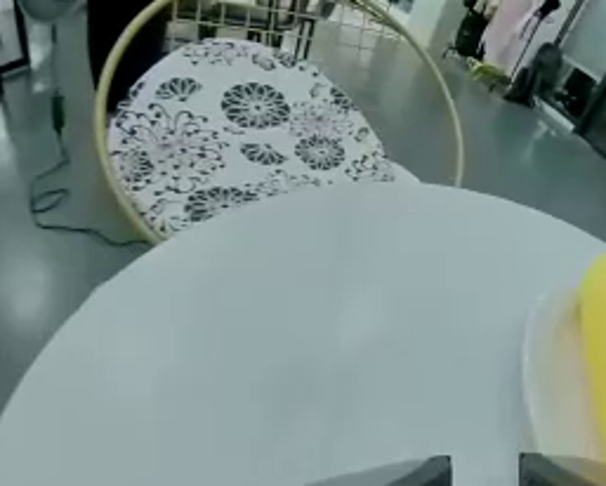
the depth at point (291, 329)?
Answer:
6.3 inches.
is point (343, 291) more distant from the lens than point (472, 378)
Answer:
Yes.
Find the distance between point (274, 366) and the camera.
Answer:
5.7 inches.
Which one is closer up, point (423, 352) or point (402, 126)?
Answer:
Point (423, 352).
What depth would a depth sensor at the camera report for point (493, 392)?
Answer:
5.4 inches.
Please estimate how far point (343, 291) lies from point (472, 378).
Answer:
3.0 inches.
